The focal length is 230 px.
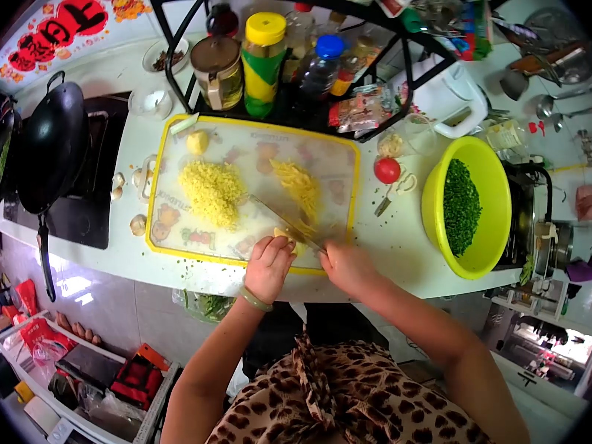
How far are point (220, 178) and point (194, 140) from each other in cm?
9.3

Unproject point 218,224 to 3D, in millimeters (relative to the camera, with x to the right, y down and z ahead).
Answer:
(-151, 6, 426)

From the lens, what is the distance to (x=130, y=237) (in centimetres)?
41.5

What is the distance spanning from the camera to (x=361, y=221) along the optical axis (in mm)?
499

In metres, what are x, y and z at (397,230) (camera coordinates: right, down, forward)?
(0.249, 0.021, 0.517)

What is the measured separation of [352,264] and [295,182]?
0.612 feet

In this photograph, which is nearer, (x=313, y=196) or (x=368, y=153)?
(x=313, y=196)

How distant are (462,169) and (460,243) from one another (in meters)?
0.21

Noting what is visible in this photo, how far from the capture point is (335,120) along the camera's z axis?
45.0 centimetres

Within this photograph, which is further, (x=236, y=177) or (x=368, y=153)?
(x=368, y=153)

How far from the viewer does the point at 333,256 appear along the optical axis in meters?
0.37

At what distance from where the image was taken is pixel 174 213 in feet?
1.37

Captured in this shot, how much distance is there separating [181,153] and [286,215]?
255mm

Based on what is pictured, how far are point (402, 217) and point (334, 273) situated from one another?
0.879ft

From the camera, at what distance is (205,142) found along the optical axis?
40.6cm

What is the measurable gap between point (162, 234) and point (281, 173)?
27.9 centimetres

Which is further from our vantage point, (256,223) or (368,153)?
(368,153)

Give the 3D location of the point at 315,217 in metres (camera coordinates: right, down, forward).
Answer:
(0.041, -0.009, 0.467)

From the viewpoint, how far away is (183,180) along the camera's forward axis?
397 millimetres

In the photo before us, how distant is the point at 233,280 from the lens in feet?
1.50

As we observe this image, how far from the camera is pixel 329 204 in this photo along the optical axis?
0.47 meters
